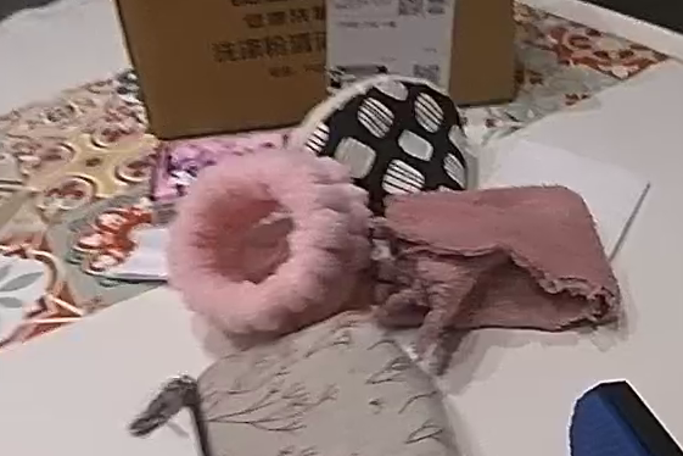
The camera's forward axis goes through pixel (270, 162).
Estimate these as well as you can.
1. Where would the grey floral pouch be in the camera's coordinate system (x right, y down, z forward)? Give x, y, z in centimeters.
[1.9, 8.8, 23.4]
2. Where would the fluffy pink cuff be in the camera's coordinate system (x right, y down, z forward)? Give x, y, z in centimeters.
[0.2, 2.1, 29.6]
